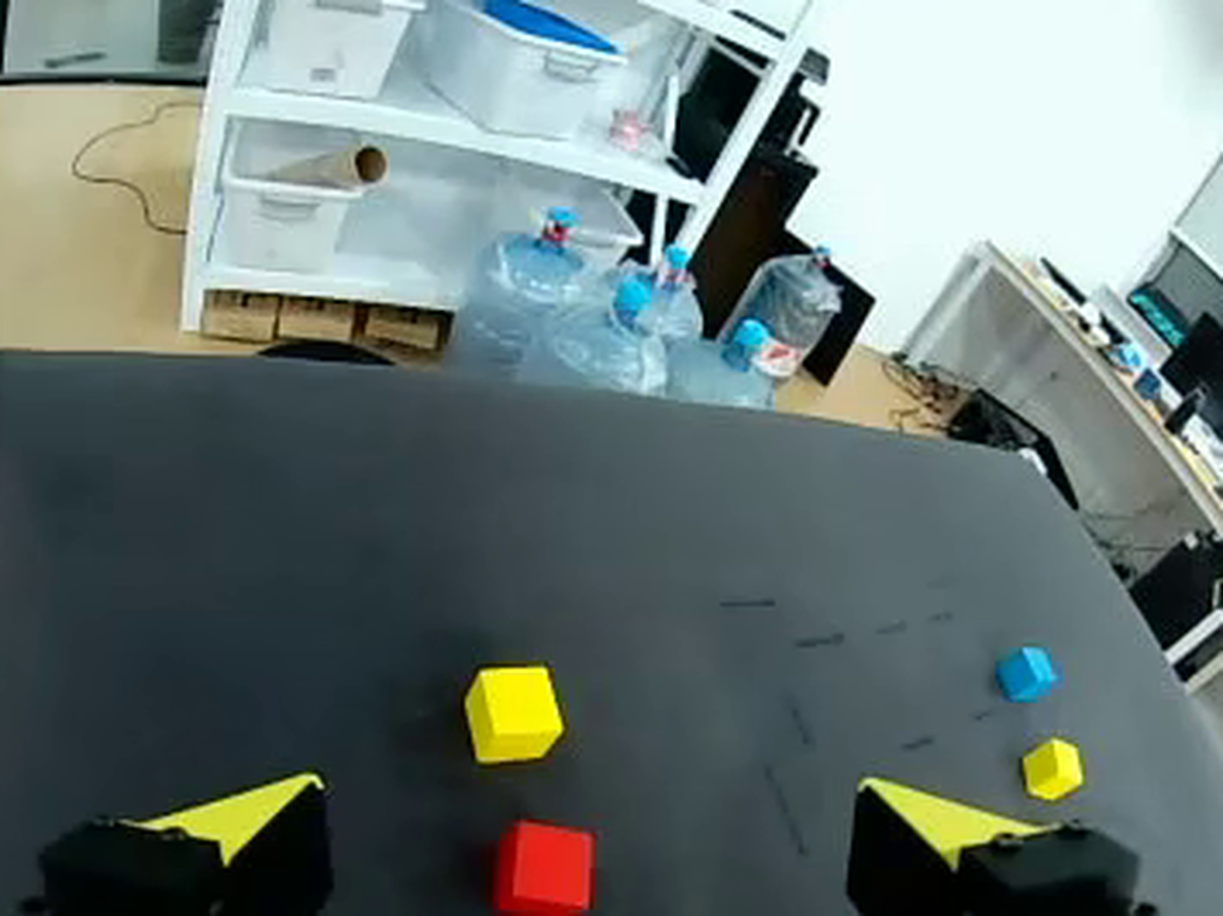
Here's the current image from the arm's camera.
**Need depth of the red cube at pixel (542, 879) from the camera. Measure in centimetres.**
Somewhere near 24.2 cm.

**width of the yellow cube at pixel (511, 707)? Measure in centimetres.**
About 3.5 cm across.

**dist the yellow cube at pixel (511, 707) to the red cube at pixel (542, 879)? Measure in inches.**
About 2.8 in, straight-line.

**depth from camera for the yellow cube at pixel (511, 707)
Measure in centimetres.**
Around 28.5 cm.

